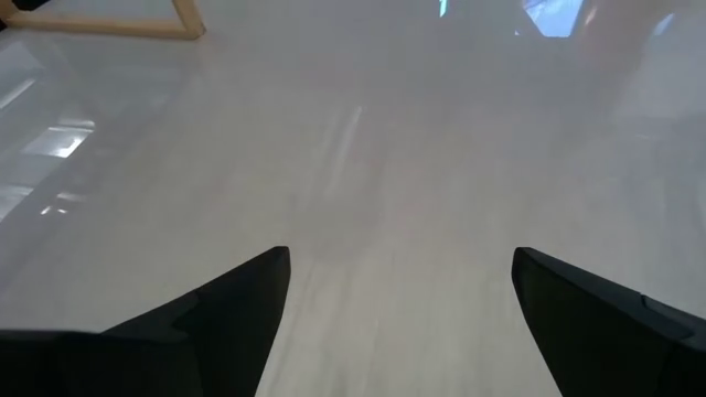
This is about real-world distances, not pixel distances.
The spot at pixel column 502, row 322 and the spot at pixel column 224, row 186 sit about 179 mm from each other.
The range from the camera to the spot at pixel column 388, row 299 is 178 mm.
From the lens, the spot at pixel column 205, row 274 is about 194 mm away.
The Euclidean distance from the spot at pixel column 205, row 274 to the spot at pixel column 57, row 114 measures 223 mm.
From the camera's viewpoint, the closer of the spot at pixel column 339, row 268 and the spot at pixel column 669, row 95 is the spot at pixel column 339, row 268.
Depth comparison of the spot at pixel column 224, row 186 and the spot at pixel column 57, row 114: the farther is the spot at pixel column 57, row 114.
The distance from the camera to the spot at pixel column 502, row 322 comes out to 167 mm.
